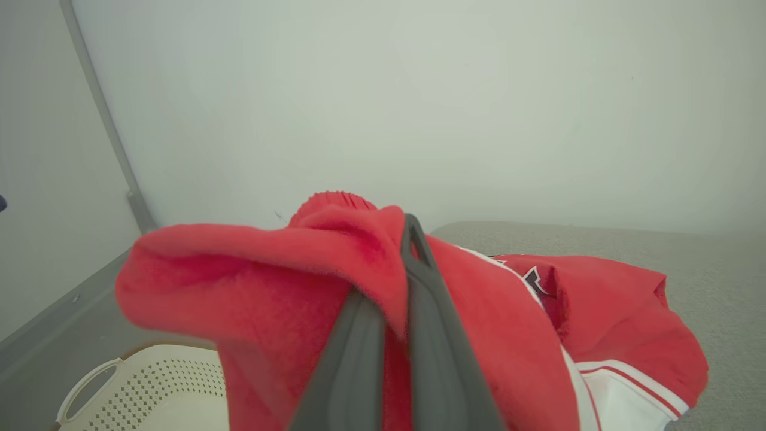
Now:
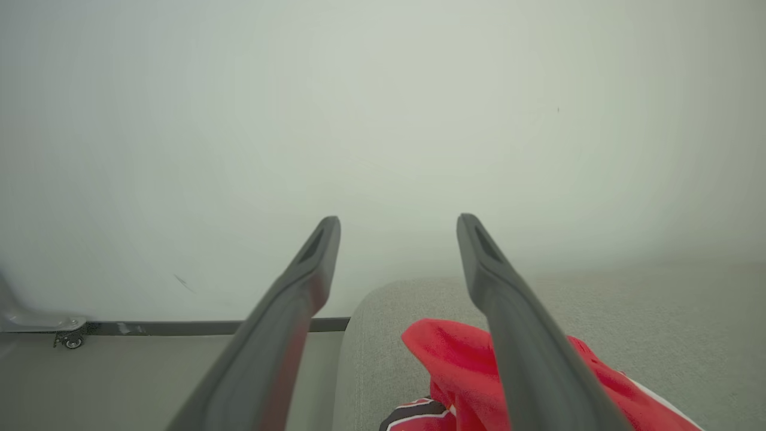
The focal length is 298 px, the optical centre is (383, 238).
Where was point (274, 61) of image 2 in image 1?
[370, 62]
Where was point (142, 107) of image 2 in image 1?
[266, 101]
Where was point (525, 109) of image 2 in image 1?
[596, 99]
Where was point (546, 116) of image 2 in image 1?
[618, 106]
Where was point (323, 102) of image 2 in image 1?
[407, 95]
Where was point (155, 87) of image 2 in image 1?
[277, 85]
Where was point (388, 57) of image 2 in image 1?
[467, 55]
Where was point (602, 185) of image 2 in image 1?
[677, 176]
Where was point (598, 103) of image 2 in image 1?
[674, 93]
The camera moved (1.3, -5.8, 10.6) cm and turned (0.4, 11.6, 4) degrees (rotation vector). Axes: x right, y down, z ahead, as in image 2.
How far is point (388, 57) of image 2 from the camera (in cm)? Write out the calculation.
Same point in image 1: (467, 55)
Lens distortion: small
Without the rotation = (467, 55) rotated by (-0.4, -11.6, -4) degrees = (392, 60)
Parallax in x = 392 - 388 = 4 px, too small to triangulate
Estimated depth ≈ 57.0 cm
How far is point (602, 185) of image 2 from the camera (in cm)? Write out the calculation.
Same point in image 1: (677, 176)
Lens distortion: too large to triangulate
Estimated depth ≈ 70.2 cm
